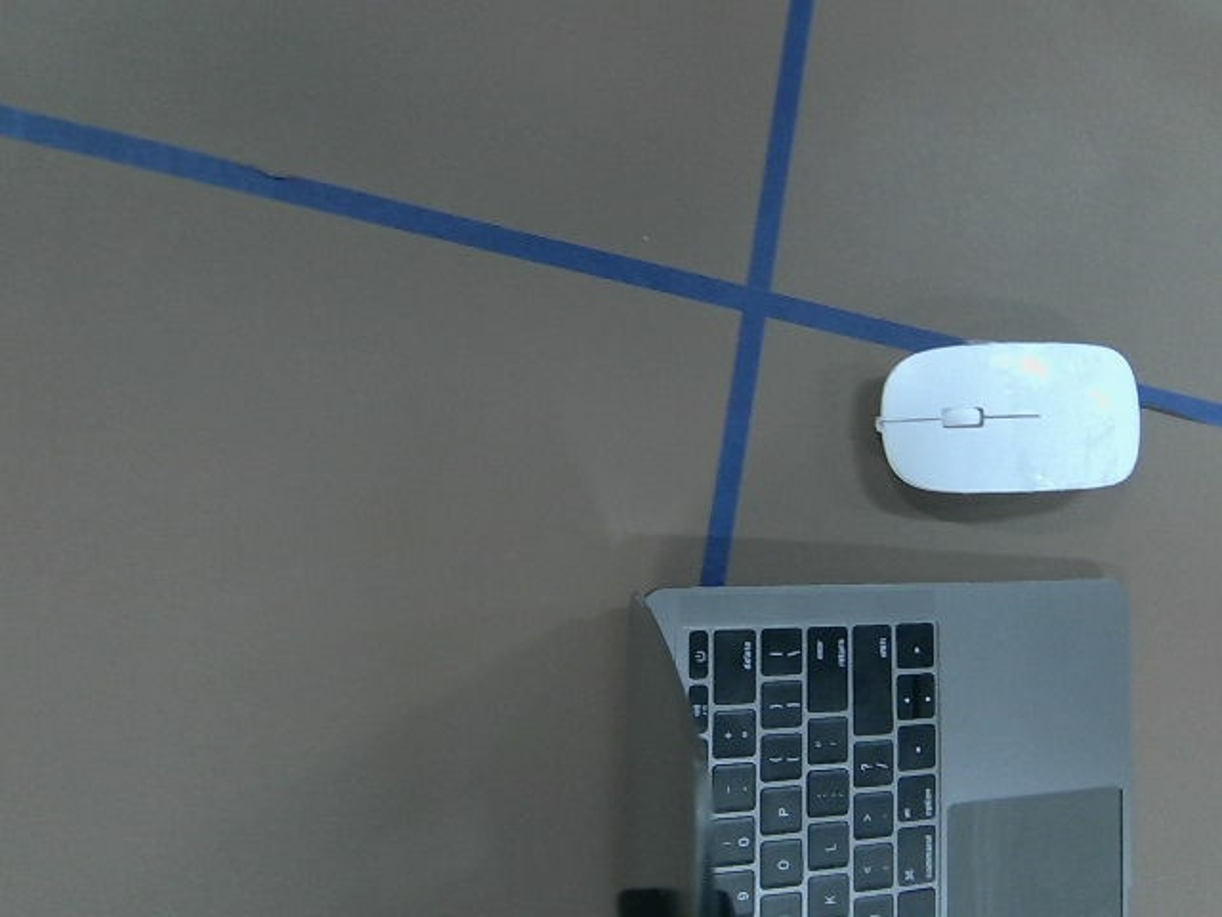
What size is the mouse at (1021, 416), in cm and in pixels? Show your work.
Physical span: about 10.7 cm
Edge pixels: (875, 421), (1138, 413)
Span in pixels = sqrt((1138 - 875)^2 + (421 - 413)^2) = 263 px
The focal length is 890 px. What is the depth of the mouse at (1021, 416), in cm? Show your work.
Depth = focal length * physical span / span in pixels = 890 * 10.7 / 263 = 36.2 cm
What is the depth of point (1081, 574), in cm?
36.9
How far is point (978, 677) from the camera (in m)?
0.327
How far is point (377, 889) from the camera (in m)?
0.306
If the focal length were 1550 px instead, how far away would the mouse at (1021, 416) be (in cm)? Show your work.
Depth = focal length * physical span / span in pixels = 1550 * 10.7 / 263 = 63.1 cm
